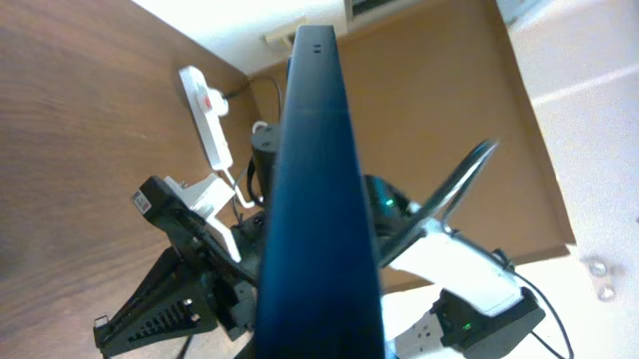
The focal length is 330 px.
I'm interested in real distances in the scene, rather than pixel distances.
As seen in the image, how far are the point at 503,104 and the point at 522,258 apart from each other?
471 mm

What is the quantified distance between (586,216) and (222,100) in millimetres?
2586

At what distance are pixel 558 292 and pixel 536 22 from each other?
6.157 feet

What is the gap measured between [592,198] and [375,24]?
6.892ft

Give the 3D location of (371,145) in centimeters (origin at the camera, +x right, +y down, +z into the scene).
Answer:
(16.4, -11.1, 103.4)

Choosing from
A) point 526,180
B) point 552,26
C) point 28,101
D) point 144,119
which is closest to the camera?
point 28,101

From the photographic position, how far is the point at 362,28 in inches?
40.77

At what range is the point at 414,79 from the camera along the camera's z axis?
1.010 m

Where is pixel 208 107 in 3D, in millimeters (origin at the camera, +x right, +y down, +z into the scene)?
(-212, -138, 613)

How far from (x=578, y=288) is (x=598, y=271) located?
7.04 inches

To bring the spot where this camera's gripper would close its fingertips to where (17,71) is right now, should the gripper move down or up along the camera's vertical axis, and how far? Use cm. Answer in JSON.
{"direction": "up", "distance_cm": 13.9}

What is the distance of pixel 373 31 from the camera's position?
1.030m

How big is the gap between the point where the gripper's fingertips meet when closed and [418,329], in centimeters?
43.8

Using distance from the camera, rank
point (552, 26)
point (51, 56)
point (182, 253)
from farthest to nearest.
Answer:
point (552, 26)
point (51, 56)
point (182, 253)

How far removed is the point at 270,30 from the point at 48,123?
2.036 feet

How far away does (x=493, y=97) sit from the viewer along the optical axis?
0.972 meters

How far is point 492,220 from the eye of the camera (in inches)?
38.63

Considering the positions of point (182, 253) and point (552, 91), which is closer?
point (182, 253)

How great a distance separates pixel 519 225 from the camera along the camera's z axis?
971 mm

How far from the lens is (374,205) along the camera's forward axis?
1.006 feet

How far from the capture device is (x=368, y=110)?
40.69 inches

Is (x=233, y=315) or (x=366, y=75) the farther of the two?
(x=366, y=75)

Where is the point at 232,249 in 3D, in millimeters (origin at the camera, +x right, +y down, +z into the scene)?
(-71, 57, 263)

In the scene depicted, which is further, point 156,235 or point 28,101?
point 156,235

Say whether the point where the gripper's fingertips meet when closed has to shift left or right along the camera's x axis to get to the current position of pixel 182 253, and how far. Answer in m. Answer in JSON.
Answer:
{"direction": "left", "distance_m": 0.105}

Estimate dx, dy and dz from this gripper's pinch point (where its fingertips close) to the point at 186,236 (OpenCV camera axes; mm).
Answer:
(-94, 6, 133)

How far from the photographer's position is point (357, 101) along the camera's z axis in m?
1.040
